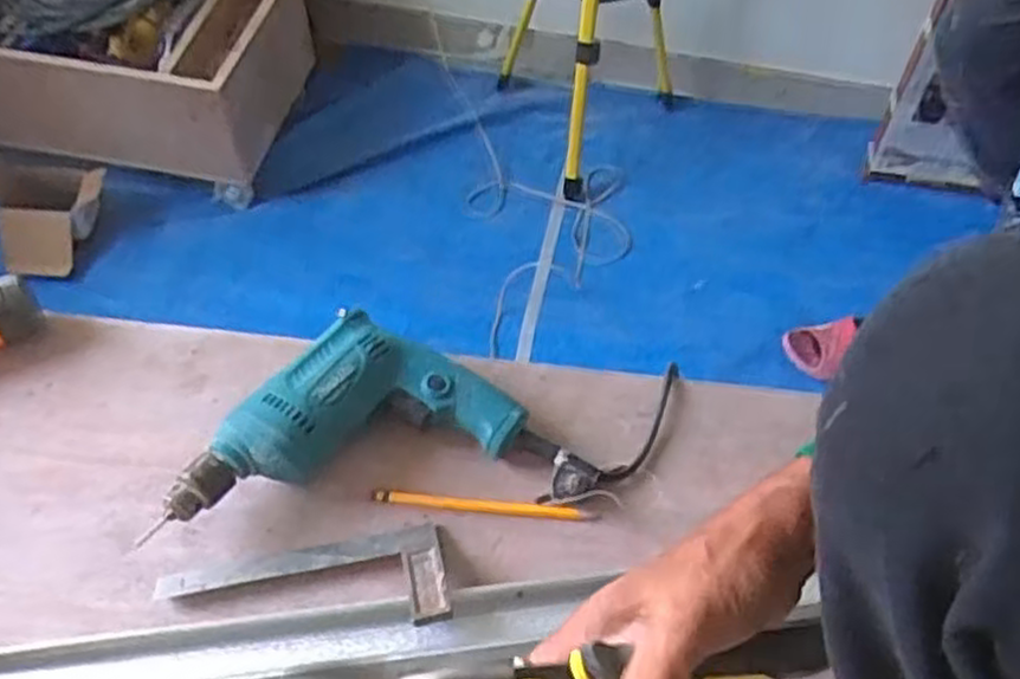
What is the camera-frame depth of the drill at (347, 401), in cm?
69.2
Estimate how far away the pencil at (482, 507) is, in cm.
68.0
